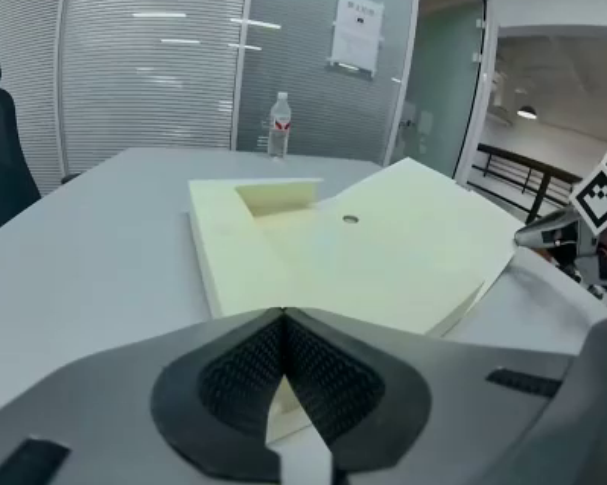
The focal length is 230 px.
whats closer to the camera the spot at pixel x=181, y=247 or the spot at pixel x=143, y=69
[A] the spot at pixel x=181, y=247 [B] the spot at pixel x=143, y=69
A
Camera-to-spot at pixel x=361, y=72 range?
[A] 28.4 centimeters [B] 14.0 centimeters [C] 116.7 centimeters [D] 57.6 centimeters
C
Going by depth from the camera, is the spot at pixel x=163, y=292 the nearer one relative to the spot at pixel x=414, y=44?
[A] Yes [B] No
A
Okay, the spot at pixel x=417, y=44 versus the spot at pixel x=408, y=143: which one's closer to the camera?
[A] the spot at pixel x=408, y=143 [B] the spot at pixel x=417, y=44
B
